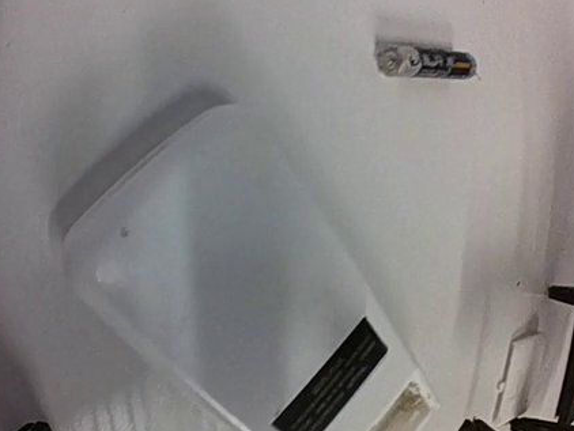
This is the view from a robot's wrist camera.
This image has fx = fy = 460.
pixel (x=143, y=231) vs pixel (x=250, y=117) closest = Pixel (x=143, y=231).
distance camera to pixel (x=420, y=367) = 17 cm.
Distance (pixel (x=139, y=40), pixel (x=252, y=173)) = 4 cm.
pixel (x=535, y=275) / pixel (x=250, y=117) distance = 18 cm.
camera proximity pixel (x=392, y=199) vs pixel (x=139, y=40) = Pixel (x=139, y=40).
